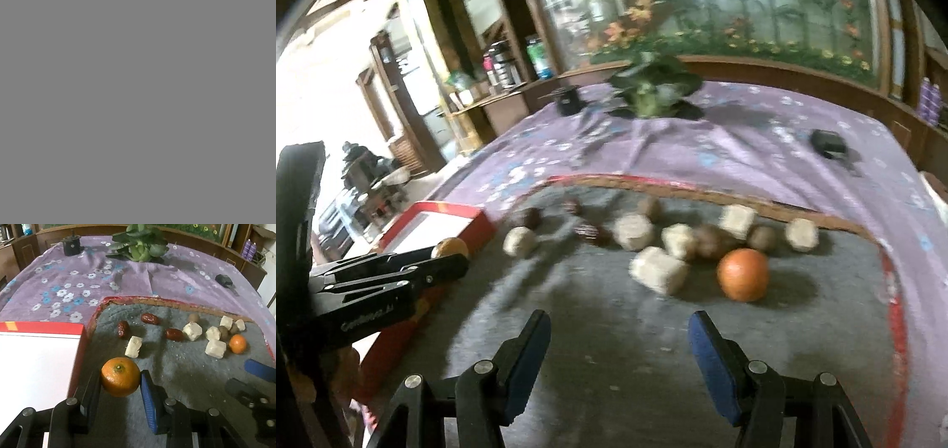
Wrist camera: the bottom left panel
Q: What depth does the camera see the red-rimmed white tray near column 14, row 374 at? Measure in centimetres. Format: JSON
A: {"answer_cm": 14.0}
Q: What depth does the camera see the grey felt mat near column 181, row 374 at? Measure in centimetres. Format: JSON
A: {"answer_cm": 18.7}
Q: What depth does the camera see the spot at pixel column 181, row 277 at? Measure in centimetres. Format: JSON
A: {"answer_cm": 36.6}
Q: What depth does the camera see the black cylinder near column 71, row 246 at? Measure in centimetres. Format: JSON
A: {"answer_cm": 37.6}
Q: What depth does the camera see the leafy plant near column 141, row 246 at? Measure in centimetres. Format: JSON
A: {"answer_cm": 34.7}
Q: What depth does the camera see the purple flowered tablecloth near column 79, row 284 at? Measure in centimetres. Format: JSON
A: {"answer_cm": 29.4}
